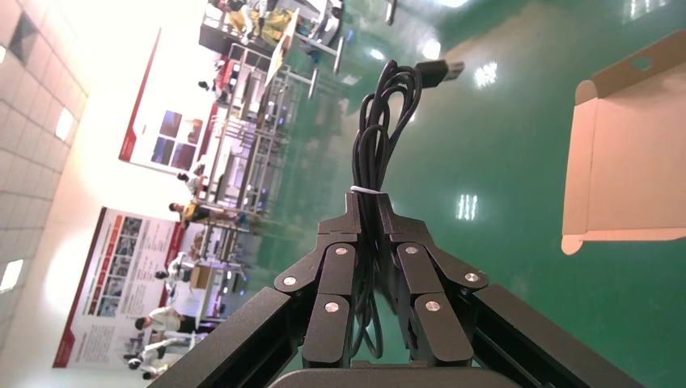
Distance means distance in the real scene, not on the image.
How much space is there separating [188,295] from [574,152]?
5354 millimetres

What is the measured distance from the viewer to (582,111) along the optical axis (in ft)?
1.960

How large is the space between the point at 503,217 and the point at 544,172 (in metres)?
0.120

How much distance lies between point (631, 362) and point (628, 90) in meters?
0.388

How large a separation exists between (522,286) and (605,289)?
0.146m

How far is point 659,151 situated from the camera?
0.459 metres

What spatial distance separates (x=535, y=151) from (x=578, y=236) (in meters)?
0.209

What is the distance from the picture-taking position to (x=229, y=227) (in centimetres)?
550.7

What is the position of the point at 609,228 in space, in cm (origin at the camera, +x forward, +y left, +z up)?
(50.1, -38.2, -4.3)

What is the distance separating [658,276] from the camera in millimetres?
464

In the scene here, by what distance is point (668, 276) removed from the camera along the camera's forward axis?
455 millimetres

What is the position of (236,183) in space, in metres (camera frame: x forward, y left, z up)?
(5.711, 1.742, 0.235)

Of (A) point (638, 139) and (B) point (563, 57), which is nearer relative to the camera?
(A) point (638, 139)

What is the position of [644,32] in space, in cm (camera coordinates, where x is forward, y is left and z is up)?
(56.3, -48.4, 26.7)

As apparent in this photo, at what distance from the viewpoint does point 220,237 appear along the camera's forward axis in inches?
216.21

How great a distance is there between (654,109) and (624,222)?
0.526 ft

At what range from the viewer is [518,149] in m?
0.742

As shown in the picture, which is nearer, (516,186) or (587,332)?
(587,332)

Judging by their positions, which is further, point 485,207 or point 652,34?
point 485,207

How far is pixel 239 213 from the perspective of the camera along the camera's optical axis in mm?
5615

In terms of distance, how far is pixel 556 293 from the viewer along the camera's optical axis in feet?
1.930
